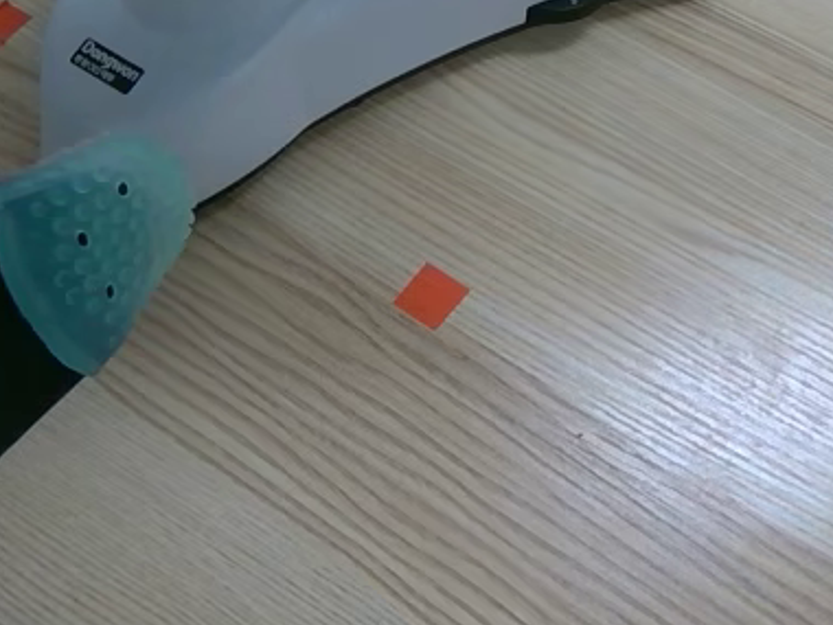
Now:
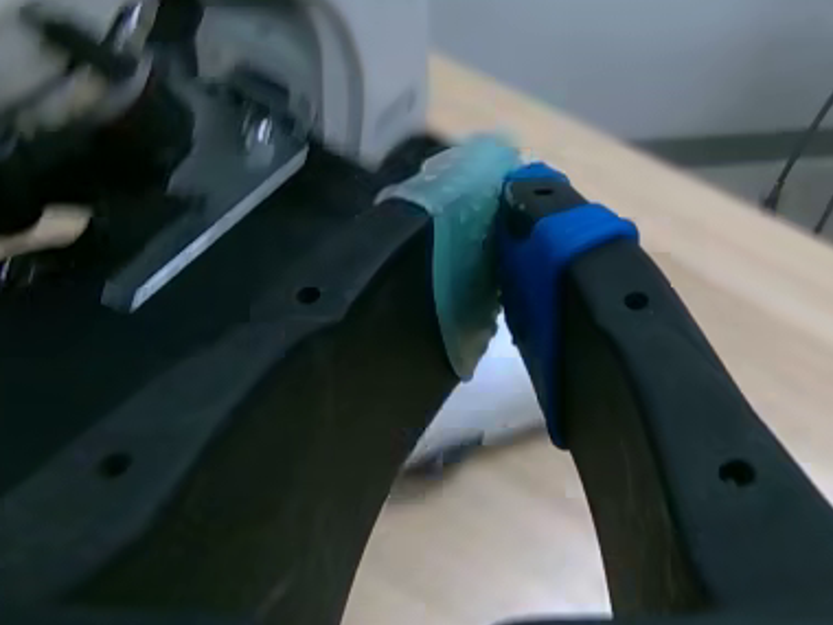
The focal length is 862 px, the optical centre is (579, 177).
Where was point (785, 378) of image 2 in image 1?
out of view
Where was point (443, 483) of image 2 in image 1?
[576, 37]
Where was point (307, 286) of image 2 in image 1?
on the gripper
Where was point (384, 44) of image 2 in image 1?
out of view
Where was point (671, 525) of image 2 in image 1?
on the gripper
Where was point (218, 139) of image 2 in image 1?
out of view
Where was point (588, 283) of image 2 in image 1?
on the gripper
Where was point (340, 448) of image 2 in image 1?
on the gripper
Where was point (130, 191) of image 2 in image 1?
out of view
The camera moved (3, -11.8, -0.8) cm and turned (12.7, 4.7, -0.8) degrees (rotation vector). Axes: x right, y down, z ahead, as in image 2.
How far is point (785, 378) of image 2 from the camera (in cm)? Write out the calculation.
Match in image 1: out of view, so can't triangulate
Depth ≈ 47.3 cm
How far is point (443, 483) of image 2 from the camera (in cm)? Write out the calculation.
Match in image 1: (576, 37)
Lens distortion: small
Without the rotation = (576, 37) rotated by (-12.7, -4.7, 0.8) degrees = (506, 229)
Parallax in y = 229 - 483 = -254 px
Pixels from centre = 229 - 177 = 52 px
Depth = (focal length * move down - pixels from centre * move ahead) / parallax = (862 * (-11.8) - 52 * (-0.8)) / (-254) = (-10171.6 - (-41.6)) / (-254) = -10130 / (-254) = 39.9 cm
